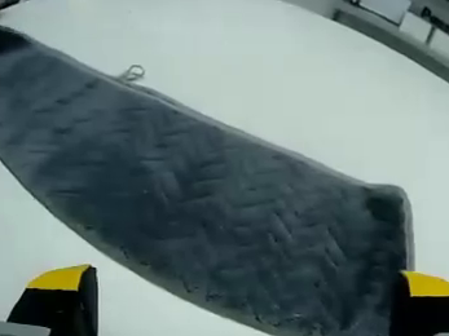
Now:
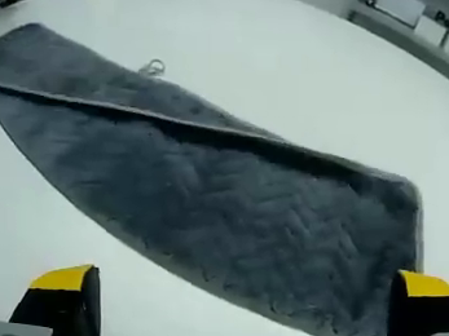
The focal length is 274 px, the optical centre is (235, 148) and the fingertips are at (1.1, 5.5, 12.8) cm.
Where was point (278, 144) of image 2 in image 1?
[260, 146]
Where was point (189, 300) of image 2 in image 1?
[172, 311]
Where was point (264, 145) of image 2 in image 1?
[245, 148]
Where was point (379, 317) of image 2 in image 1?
[369, 323]
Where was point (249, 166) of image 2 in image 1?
[229, 170]
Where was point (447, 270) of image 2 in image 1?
[439, 270]
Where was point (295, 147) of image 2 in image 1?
[277, 150]
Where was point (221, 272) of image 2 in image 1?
[203, 282]
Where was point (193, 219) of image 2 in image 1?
[172, 228]
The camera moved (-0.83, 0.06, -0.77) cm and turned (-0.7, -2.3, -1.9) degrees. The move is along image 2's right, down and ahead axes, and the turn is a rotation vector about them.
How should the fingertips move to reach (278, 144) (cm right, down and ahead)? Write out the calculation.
Same point in image 1: (260, 146)
Lens distortion: small
Without the rotation = (260, 146) rotated by (0.7, 2.3, 1.9) degrees = (271, 144)
Disparity in x = 271 - 278 = -7 px, too small to triangulate
Depth by eye: about 27.7 cm
Right of the camera: about 4.5 cm
Down from the camera: about -0.4 cm
From the fingertips = (right, down, depth) - fingertips = (4.5, -0.4, 27.7) - (1.1, 5.5, 12.8) = (3.4, -5.9, 14.9) cm
Between the fingers? no
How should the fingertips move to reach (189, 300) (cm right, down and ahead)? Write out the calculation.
Same point in image 1: (172, 311)
Lens distortion: too large to triangulate
Depth by eye: about 16.3 cm
Right of the camera: about -3.1 cm
Down from the camera: about 10.3 cm
From the fingertips = (right, down, depth) - fingertips = (-3.1, 10.3, 16.3) - (1.1, 5.5, 12.8) = (-4.2, 4.8, 3.5) cm
Between the fingers? no
